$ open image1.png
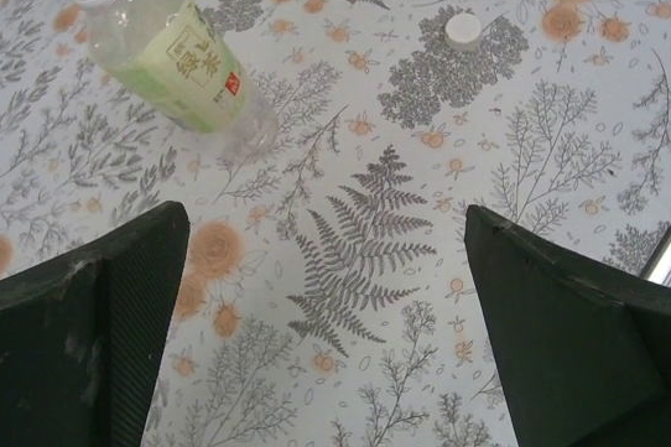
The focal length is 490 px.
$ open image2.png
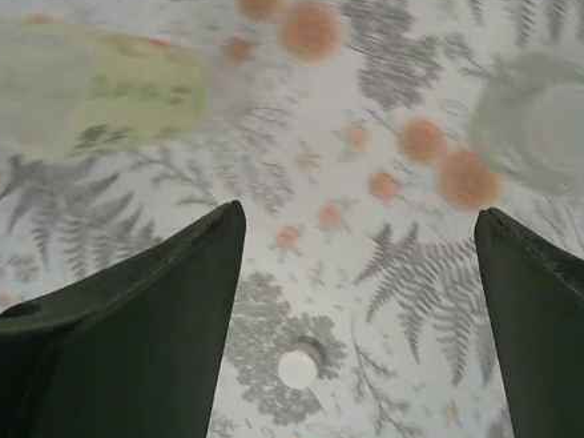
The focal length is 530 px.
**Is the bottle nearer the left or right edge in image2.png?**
Left

